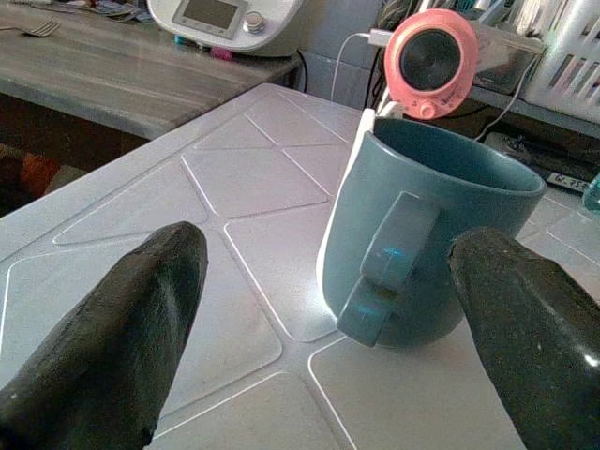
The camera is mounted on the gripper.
Query: Tell me the distance from the camera to the blue mug at (426, 249). Answer in a sentence.
Result: The depth is 5.6in.
Query: Give me the direct distance from the surface at (155, 339) to the blue mug at (426, 249). Answer in a sentence.
Result: It comes to 4.1in.
Query: In this picture, how far from the camera is the surface at (207, 36)? Answer in a sentence.
Result: It's 25.9in away.
Query: what's the gap in depth from the surface at (203, 367) to the surface at (260, 294)
Tell me briefly.
Result: About 1.7in.
Query: For this image, determine the depth of the surface at (41, 212). Tell me briefly.
Result: Approximately 7.9in.
Query: what is distance of the surface at (349, 378) to the camera
Answer in a sentence.
Result: It's about 6.2in away.
Query: Camera distance of the surface at (381, 168)? Answer in a sentence.
Result: I'd say 5.8in.
